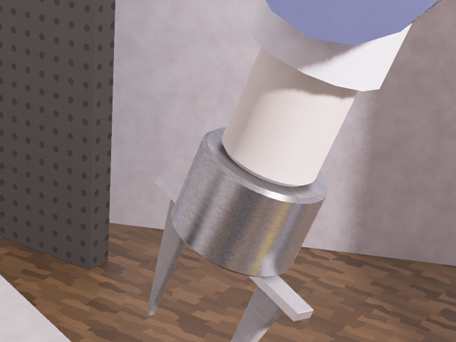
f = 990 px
Question: Next, the distance between pixel 75,258 and pixel 276,219. I need it in feet.
Answer: 7.4 ft

Question: Along the optical axis, what's the offset from pixel 276,219 to pixel 419,31 in feet?
Answer: 7.1 ft

Question: Which is the more distant of pixel 223,192 and pixel 75,258?
Answer: pixel 75,258

Question: Depth reading at pixel 360,101 in feet?
Answer: 9.0 ft

Question: Could you work out the distance between pixel 155,71 and pixel 419,31 in feet?
Answer: 2.4 ft

Question: distance from pixel 41,27 to pixel 360,101 in feet?
Answer: 2.9 ft

